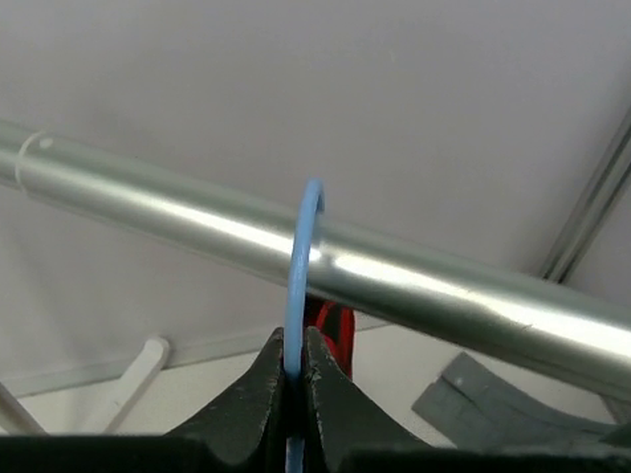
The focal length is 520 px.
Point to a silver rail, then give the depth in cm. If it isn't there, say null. [150, 203], 12.7 centimeters
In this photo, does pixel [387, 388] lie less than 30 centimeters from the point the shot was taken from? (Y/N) N
